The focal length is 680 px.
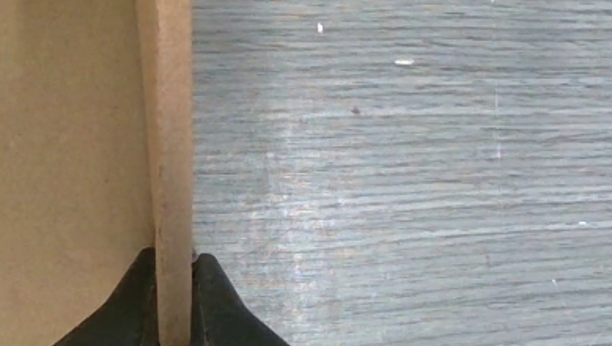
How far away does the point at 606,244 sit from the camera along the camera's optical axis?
191mm

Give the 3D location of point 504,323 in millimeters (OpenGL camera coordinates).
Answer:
(49, -38, -183)

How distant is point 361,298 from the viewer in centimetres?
16.9

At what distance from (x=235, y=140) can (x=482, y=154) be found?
0.062 metres

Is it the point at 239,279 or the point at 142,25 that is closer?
the point at 142,25

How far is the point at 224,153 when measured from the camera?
0.153 meters

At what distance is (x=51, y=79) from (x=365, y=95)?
2.81 inches

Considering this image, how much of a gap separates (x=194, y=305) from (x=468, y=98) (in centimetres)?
9.5

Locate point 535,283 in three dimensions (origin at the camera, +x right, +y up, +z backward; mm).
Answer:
(57, -28, -185)

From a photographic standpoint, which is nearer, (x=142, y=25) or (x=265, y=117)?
(x=142, y=25)

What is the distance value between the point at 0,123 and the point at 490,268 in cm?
12.3

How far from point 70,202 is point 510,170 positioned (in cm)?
10.7

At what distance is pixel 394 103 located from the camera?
0.165 metres

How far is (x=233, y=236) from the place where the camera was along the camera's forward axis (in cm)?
15.6

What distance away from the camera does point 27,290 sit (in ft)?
0.458

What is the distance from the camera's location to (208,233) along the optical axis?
154 millimetres

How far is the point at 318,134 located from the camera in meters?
0.160

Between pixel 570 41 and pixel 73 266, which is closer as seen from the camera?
pixel 73 266

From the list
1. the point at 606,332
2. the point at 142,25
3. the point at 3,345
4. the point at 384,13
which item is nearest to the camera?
the point at 142,25

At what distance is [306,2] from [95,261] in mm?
74

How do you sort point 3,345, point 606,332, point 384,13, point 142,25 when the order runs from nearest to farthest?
point 142,25
point 3,345
point 384,13
point 606,332

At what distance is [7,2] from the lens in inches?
5.14

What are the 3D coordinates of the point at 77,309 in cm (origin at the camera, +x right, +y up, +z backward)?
(-5.0, -3.0, -14.4)
